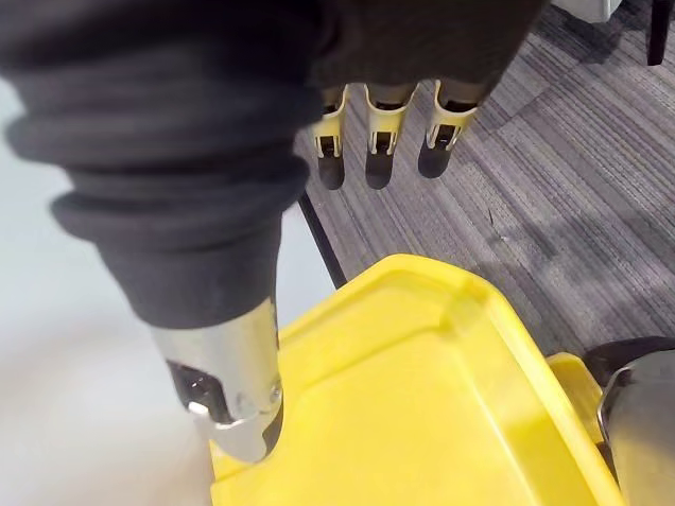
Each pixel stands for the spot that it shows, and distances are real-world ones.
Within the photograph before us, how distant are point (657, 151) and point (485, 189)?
0.24 metres

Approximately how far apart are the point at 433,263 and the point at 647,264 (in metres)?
0.45

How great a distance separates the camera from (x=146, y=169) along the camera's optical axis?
0.141 feet

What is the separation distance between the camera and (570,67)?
570 mm

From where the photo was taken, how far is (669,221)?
0.46m

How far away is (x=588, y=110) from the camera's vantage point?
1.783 feet

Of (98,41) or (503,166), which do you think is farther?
(503,166)

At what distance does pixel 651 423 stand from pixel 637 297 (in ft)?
1.28

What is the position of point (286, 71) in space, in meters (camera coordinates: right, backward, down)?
(-0.007, -0.046, -0.026)

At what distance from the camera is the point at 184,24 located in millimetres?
36

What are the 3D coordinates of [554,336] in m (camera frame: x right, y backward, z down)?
(0.342, -0.511, 0.133)

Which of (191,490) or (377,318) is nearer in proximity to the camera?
(377,318)

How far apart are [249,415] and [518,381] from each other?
165mm

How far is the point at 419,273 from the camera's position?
21.8cm

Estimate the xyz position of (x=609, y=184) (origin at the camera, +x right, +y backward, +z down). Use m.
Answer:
(0.421, -0.510, -0.107)

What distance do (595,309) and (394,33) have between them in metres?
0.59

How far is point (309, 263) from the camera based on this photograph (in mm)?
762

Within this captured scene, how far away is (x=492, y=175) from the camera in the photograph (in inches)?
24.07

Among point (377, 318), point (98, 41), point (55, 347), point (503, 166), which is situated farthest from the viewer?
point (503, 166)

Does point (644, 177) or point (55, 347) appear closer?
point (55, 347)

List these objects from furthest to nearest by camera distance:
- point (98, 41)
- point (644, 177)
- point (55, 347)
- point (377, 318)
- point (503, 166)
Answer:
point (503, 166), point (644, 177), point (55, 347), point (377, 318), point (98, 41)

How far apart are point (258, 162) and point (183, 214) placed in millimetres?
13

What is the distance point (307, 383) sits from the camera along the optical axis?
0.819 feet
